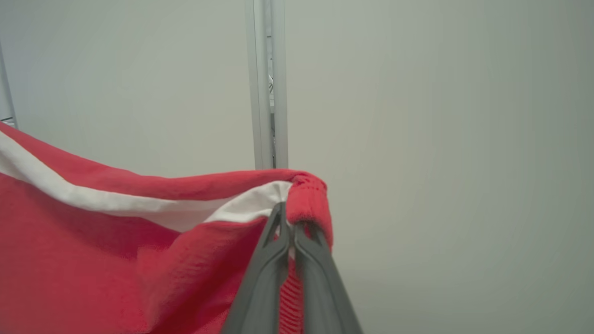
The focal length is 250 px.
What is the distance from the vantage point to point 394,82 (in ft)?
1.449

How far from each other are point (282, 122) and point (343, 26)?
204 mm

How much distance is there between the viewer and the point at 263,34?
489 millimetres

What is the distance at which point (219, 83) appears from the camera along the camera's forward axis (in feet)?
1.843

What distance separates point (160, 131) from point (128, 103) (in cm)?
13.0

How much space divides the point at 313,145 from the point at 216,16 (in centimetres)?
33.6

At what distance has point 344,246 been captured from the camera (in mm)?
517

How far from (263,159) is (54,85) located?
0.672 m

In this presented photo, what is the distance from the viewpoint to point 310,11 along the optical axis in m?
0.470

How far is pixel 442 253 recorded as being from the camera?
0.445m

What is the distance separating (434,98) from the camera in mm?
422

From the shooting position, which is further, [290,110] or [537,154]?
[290,110]

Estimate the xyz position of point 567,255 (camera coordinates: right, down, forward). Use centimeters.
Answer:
(42.5, 13.7, 37.2)

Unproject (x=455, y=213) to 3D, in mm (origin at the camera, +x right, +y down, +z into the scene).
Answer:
(273, 80, 430)

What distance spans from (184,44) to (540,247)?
0.788m

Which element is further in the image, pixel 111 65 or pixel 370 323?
pixel 111 65

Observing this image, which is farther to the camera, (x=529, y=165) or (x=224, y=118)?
(x=224, y=118)

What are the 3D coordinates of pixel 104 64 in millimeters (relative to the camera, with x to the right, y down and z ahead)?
(-517, -274, 662)

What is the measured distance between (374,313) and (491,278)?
231 mm

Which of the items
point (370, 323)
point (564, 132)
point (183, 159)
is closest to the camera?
point (564, 132)

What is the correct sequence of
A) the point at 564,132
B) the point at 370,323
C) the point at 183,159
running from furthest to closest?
the point at 183,159 → the point at 370,323 → the point at 564,132

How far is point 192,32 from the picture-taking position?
562 millimetres

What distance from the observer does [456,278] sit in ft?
1.446
